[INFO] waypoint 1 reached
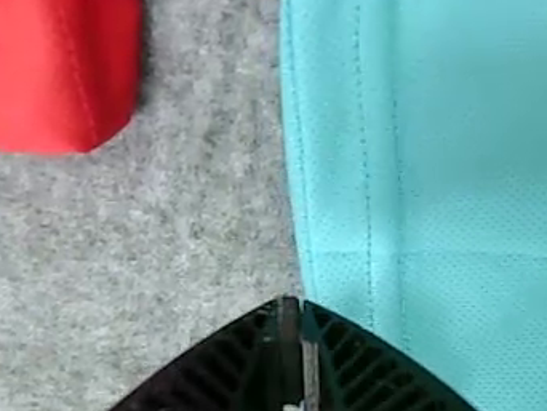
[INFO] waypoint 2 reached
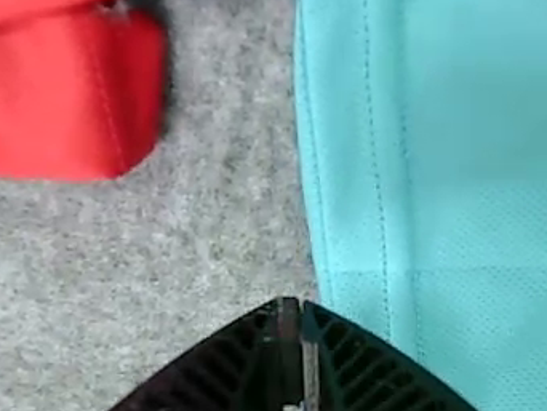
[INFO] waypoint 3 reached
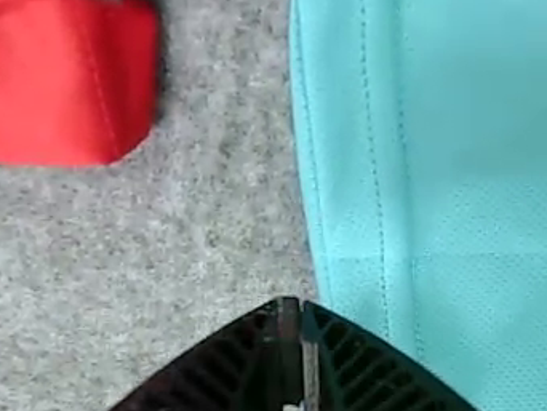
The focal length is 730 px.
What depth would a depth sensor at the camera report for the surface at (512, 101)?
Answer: approx. 15.1 cm
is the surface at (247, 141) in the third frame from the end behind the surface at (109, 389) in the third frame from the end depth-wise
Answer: no
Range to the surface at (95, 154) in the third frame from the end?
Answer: approx. 16.0 cm
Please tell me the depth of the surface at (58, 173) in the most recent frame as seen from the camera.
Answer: approx. 16.8 cm
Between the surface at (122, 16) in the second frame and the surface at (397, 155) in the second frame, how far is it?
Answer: approx. 6.4 cm
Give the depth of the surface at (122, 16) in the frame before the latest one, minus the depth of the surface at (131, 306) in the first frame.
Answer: -3.7 cm
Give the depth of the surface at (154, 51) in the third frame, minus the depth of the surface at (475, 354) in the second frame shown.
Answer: -2.4 cm
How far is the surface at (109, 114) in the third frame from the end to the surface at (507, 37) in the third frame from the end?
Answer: approx. 7.6 cm
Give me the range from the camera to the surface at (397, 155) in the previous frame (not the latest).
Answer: approx. 15.8 cm
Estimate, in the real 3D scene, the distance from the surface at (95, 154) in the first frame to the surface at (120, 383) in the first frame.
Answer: approx. 6.3 cm
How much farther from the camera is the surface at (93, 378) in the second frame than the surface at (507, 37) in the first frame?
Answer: 5.8 cm
